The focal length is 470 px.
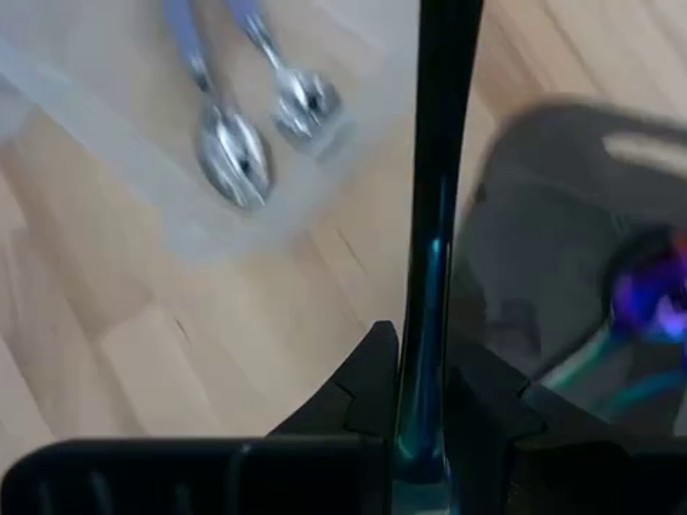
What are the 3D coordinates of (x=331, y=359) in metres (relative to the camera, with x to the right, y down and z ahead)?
(-0.006, 0.054, 0.247)

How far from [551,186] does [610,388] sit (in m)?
0.103

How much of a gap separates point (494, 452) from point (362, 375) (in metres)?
0.023

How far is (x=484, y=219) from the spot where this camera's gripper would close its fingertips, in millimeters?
141

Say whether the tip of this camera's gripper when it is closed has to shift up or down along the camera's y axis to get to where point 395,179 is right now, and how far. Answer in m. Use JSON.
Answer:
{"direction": "up", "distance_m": 0.061}

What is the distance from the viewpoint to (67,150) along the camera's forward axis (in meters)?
0.283

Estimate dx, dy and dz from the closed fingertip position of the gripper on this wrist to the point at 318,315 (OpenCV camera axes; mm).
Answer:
(-32, 12, 141)

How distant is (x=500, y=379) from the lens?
7.4cm

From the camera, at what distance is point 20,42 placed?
29.3cm

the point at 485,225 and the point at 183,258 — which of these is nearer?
the point at 485,225

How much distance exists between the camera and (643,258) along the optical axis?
21.5 centimetres

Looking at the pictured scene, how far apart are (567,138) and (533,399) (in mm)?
203

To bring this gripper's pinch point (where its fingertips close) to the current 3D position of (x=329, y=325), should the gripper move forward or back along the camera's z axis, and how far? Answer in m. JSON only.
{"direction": "forward", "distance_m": 0.140}

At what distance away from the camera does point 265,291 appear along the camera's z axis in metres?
0.256

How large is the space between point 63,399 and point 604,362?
0.968 ft

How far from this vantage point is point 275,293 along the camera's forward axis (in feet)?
0.835

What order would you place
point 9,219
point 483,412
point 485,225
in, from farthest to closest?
point 9,219 → point 485,225 → point 483,412

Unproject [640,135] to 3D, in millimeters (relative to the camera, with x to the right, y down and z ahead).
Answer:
(152, -63, 225)

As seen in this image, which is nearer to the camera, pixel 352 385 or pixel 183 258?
pixel 352 385

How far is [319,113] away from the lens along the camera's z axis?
10.05 inches

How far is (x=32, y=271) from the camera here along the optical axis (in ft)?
0.932

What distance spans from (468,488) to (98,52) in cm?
30.8

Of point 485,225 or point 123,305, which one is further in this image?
point 123,305

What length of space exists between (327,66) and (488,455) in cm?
23.3

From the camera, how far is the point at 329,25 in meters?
0.258

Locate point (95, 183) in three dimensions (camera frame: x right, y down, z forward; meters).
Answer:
(-0.143, -0.043, 0.279)

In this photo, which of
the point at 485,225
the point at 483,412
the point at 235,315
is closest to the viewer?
the point at 483,412
